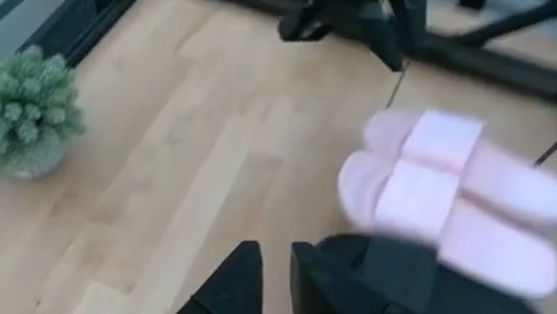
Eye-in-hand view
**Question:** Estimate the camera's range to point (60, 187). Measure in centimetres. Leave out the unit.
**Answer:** 55.6

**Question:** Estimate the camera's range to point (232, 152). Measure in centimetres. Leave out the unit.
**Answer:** 63.4

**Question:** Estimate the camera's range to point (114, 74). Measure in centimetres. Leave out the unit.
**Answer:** 68.5

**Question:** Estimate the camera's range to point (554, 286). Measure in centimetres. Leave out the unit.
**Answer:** 50.5

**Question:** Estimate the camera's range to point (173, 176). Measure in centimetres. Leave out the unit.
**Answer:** 59.4

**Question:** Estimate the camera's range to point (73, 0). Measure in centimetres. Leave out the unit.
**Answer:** 120.5

